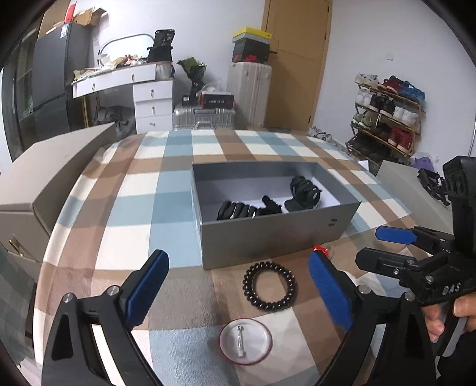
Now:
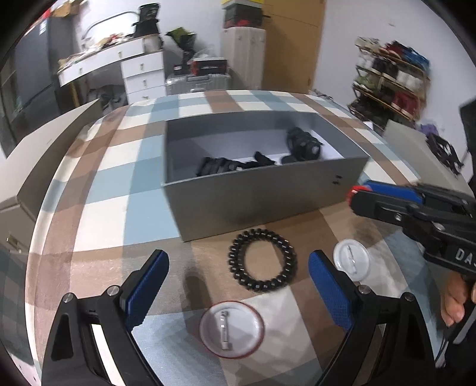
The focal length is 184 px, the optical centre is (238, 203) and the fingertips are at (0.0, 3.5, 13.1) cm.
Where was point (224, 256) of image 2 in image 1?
[239, 283]
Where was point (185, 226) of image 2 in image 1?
[207, 258]
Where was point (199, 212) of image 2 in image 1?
[223, 248]
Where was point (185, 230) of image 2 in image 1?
[207, 261]
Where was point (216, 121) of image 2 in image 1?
[234, 168]
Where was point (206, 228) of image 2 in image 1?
[224, 260]
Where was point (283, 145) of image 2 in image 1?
[287, 190]
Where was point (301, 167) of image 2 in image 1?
[304, 214]
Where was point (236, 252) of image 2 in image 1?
[249, 280]
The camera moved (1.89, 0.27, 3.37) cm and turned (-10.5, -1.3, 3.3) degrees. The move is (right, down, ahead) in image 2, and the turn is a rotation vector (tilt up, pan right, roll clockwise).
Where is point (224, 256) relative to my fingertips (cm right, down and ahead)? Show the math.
Match in image 1: (239, 283)
Lens distortion: small
With the camera's turn undone = (239, 283) rotated by (10.5, 1.3, -3.3) degrees = (246, 245)
Disparity in x = 246 - 224 = 22 px
Pixels from centre = 246 - 238 = 8 px
Depth = (focal length * move right - pixels from centre * move ahead) / disparity = (184 * 1.89 - 8 * 3.37) / 22 = (347.76 - 26.96) / 22 = 320.8 / 22 = 14.6 cm
Right of the camera: about -1.1 cm
Down from the camera: about 4.4 cm
From the fingertips = (right, down, depth) - fingertips = (-1.1, 4.4, 14.6) - (0.0, 3.5, 13.1) = (-1.1, 0.9, 1.5) cm
If I closed now, would that point be between the fingertips? maybe
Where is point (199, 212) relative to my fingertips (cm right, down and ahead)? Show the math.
Match in image 1: (223, 248)
Lens distortion: small
With the camera's turn undone = (223, 248) rotated by (10.5, 1.3, -3.3) degrees = (229, 214)
Disparity in x = 229 - 199 = 30 px
Pixels from centre = 229 - 238 = -9 px
Depth = (focal length * move right - pixels from centre * move ahead) / disparity = (184 * 1.89 - (-9) * 3.37) / 30 = (347.76 - (-30.33)) / 30 = 378.09 / 30 = 12.6 cm
Right of the camera = (x - centre x) * depth / focal length = (199 - 238) * 12.6 / 184 = -2.7 cm
Down from the camera = (y - centre y) * depth / focal length = (212 - 203) * 12.6 / 184 = 0.6 cm
From the fingertips = (right, down, depth) - fingertips = (-2.7, 0.6, 12.6) - (0.0, 3.5, 13.1) = (-2.7, -2.9, -0.5) cm
If I closed now, would that point be between the fingertips? no
